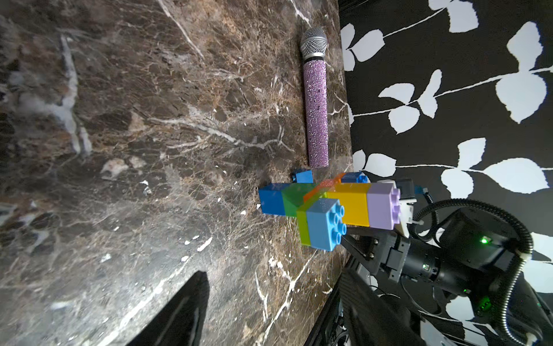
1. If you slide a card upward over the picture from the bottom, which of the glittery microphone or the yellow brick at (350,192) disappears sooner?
the yellow brick
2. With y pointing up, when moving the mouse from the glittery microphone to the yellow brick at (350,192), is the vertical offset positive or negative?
negative
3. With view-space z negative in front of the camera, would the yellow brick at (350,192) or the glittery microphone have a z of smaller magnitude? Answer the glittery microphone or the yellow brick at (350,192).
the yellow brick
